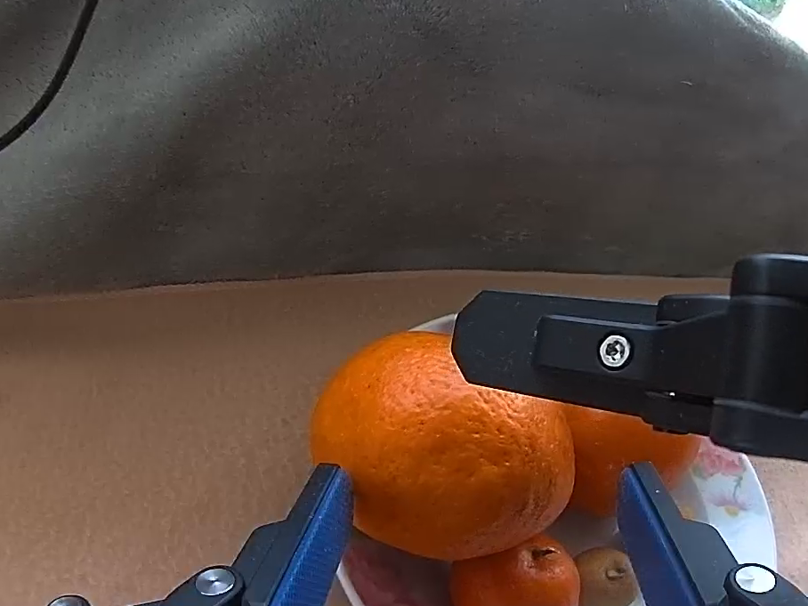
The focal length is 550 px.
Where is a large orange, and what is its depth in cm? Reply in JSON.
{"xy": [459, 469], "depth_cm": 12.1}
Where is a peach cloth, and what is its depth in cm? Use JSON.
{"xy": [108, 445], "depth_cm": 15.9}
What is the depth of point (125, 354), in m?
0.183
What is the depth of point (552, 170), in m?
0.237
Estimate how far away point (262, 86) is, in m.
0.151
